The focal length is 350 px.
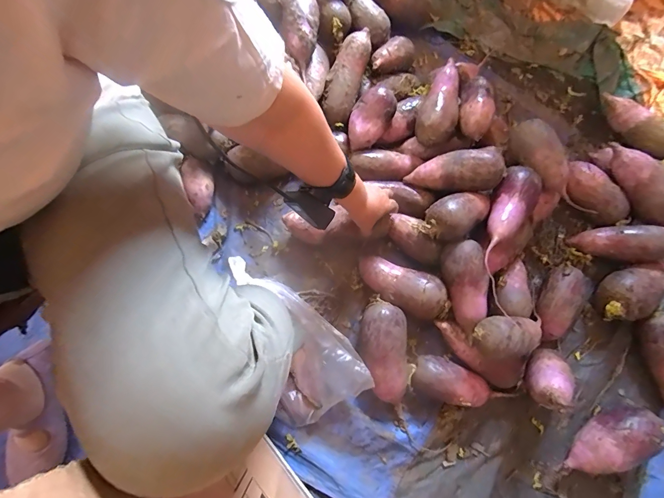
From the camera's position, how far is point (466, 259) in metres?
0.57

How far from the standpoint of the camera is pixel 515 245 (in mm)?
617

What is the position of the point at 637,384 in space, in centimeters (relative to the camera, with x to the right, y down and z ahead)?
(55.8, 24.7, 63.5)

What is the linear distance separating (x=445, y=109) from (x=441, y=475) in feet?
2.10

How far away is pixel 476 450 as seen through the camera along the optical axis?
587mm

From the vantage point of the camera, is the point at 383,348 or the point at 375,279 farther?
the point at 375,279

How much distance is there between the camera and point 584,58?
784 millimetres

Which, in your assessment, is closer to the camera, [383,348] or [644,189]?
[383,348]

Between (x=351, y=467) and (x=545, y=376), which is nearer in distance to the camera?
(x=545, y=376)

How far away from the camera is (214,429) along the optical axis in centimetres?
19.3

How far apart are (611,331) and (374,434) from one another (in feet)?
1.58

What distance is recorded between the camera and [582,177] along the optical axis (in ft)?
2.22

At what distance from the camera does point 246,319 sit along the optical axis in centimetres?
25.1

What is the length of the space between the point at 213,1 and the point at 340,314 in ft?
1.73

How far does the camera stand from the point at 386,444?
1.938 feet

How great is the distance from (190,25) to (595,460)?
0.75 metres

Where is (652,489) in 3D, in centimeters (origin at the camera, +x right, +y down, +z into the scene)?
(54.0, 40.6, 58.6)

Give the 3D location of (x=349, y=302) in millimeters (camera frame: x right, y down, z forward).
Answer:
(33, 101, 653)

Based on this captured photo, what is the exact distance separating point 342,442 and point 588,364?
46.8cm

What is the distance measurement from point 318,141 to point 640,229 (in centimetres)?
63.4

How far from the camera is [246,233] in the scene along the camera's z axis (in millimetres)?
680
